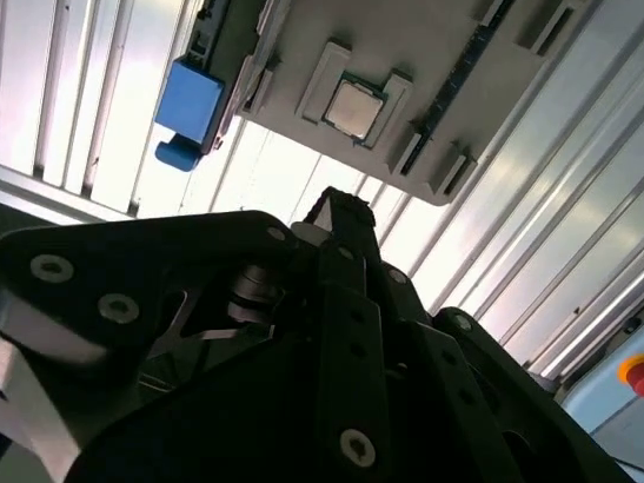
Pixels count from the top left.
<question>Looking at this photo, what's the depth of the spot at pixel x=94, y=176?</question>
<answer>0.379 meters.</answer>
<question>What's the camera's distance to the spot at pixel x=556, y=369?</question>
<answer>0.466 meters.</answer>
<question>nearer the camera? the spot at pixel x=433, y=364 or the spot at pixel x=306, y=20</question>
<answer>The spot at pixel x=433, y=364.</answer>
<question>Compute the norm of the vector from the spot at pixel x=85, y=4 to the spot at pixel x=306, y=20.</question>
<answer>0.151 meters.</answer>
